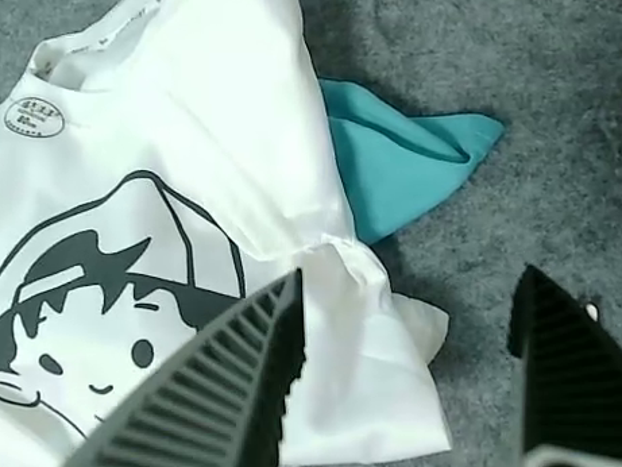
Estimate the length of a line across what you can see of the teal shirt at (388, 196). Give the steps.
Physical span: about 5.9 cm
Opposite edges: (377, 242), (408, 117)
Span in pixels = sqrt((408 - 377)^2 + (242 - 117)^2) = 129 px
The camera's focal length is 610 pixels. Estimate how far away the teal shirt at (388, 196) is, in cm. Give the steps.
Distance from the camera = focal length * physical span / span in pixels = 610 * 5.9 / 129 = 27.9 cm
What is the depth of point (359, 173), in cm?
27.7
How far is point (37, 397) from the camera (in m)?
0.251
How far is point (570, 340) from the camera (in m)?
0.102
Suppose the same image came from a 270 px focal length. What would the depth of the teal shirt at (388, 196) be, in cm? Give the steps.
Distance from the camera = focal length * physical span / span in pixels = 270 * 5.9 / 129 = 12.3 cm
